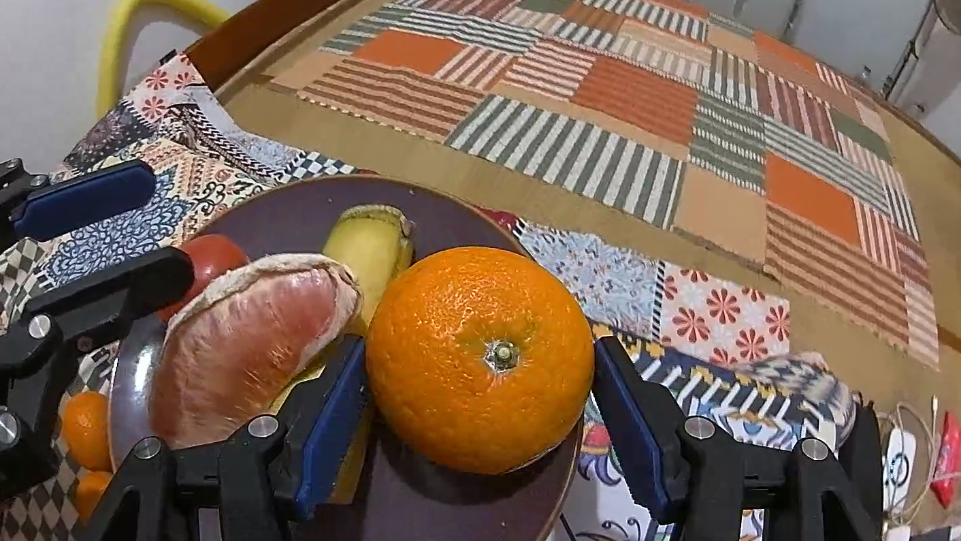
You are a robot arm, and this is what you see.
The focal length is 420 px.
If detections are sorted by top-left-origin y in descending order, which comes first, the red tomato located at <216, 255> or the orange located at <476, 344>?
the orange
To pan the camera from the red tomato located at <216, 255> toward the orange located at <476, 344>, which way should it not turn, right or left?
left
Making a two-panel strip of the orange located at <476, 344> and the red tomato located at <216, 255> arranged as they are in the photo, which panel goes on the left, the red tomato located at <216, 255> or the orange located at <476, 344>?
the red tomato
